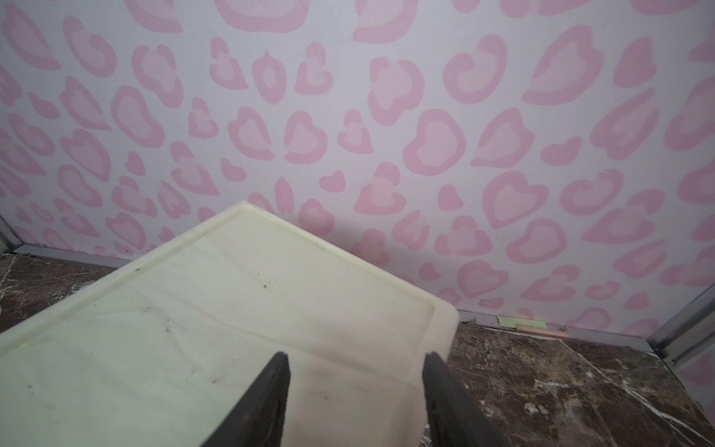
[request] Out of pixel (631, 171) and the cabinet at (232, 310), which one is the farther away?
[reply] Pixel (631, 171)
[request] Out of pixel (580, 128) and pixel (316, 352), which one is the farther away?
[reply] Pixel (580, 128)
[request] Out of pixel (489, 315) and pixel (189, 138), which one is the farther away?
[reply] Pixel (489, 315)
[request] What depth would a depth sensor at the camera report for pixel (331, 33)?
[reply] Approximately 25.6 cm
